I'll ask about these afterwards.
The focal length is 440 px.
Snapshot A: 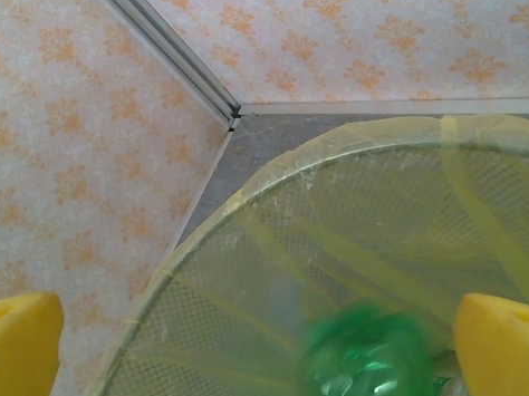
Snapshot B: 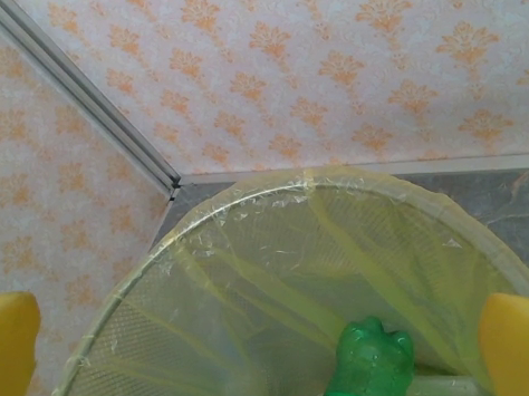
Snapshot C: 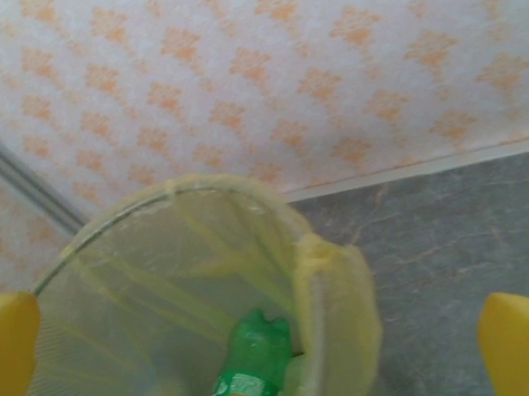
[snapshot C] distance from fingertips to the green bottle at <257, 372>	33 centimeters
